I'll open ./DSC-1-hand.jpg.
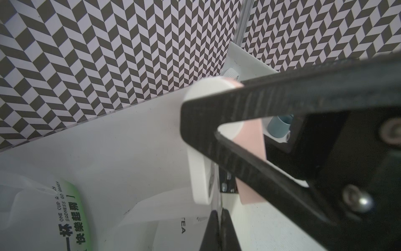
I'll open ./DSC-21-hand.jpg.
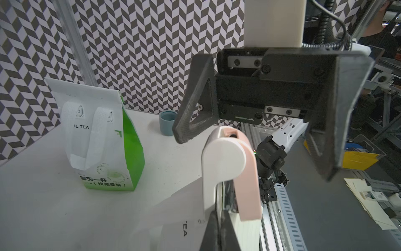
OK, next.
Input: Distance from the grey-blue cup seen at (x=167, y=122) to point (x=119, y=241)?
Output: 349 millimeters
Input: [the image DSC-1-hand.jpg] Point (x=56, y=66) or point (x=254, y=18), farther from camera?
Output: point (x=254, y=18)
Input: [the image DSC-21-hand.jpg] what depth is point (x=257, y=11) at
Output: 121 millimeters
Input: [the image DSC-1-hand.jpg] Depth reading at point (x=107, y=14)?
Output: 314 millimeters
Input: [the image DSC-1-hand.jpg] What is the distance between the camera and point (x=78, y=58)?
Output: 327 millimeters
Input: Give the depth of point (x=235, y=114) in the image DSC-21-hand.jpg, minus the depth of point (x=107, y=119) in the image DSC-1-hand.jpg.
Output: -259 millimeters
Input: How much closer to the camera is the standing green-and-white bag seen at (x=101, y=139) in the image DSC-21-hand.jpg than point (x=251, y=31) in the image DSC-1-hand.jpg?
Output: 313 millimeters
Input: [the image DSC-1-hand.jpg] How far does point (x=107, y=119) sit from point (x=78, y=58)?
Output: 157 millimeters
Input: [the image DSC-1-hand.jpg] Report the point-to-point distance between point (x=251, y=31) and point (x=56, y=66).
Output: 650 millimeters
